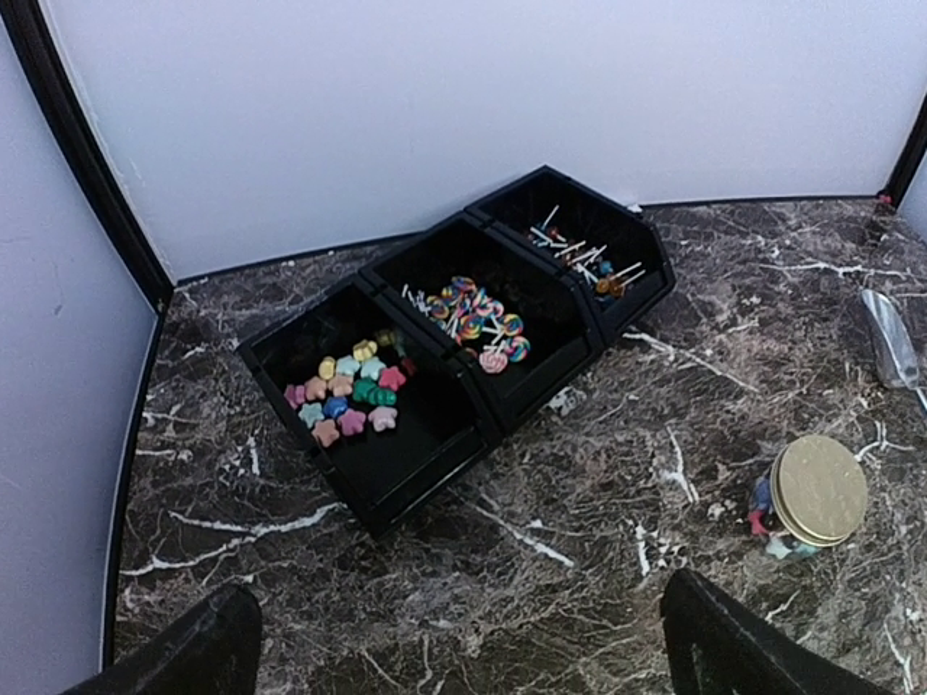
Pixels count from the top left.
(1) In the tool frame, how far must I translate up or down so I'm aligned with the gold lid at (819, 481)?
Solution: 4.3 inches down.
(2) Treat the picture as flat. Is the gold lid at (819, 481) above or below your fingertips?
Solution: Above.
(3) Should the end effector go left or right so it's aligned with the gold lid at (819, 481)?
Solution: Right.
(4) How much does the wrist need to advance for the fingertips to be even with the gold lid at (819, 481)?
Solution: 6.1 inches.
